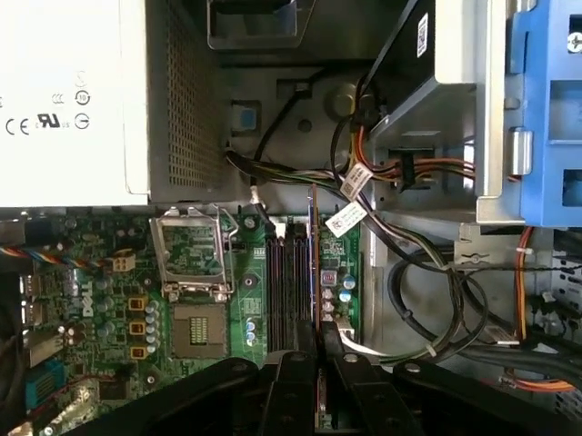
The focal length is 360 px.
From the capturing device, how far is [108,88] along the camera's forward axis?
0.115m

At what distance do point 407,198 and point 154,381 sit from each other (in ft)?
0.764

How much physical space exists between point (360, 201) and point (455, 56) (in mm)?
126

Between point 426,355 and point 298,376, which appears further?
point 426,355

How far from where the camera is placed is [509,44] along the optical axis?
11.0 centimetres

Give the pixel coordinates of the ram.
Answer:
(316,263)

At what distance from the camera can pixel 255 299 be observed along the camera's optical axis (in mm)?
264

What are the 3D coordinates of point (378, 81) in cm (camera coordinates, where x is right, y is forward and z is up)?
(4.7, 19.4, 7.6)

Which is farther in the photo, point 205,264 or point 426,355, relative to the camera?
point 205,264

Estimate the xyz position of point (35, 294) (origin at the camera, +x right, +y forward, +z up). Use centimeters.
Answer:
(-19.0, 26.4, -5.4)

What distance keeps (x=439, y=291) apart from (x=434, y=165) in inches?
3.82

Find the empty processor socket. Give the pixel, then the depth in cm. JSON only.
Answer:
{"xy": [199, 331], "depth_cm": 26.5}

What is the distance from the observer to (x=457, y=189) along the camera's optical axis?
26.0 centimetres

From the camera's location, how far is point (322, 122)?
10.44 inches

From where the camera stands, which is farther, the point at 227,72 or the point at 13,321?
the point at 227,72

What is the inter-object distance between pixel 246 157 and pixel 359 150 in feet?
0.290

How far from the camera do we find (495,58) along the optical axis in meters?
0.107

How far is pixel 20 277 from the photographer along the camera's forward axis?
216 mm

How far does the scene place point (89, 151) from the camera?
0.116 m

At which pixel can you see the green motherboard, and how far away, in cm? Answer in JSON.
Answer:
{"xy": [110, 301], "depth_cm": 26.3}
